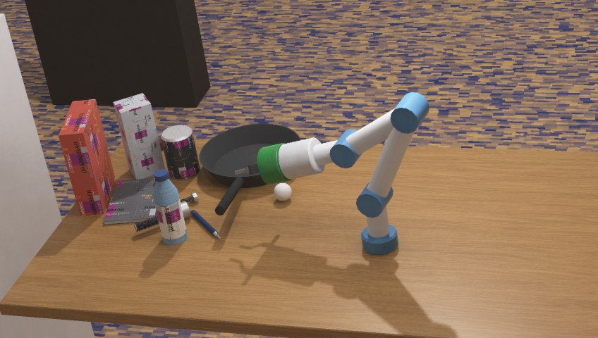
Q: If you measured straight from the marker located at <204, 223> to the box located at <139, 136> with a ruler, what would you get?
A: 30 cm.
Q: If I'm looking through this camera, how far away is the box located at <139, 136>?
A: 284 cm.
Q: distance from camera to the marker located at <204, 223>?
A: 267 cm.
